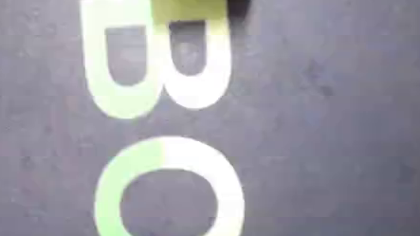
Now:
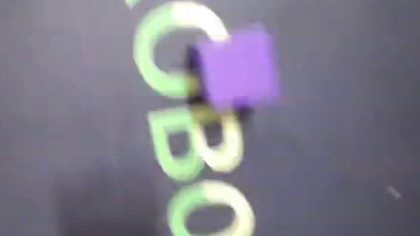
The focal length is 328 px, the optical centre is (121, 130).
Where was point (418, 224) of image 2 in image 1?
out of view
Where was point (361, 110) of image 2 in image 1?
out of view
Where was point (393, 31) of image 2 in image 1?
out of view
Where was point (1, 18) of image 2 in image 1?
out of view
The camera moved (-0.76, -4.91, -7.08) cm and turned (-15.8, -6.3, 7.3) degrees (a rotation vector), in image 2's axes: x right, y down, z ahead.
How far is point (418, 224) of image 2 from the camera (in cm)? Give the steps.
Match in image 1: out of view, so can't triangulate
Depth by eye: about 15.4 cm
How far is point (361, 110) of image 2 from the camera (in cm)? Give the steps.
Match in image 1: out of view, so can't triangulate
Depth by eye: about 14.2 cm
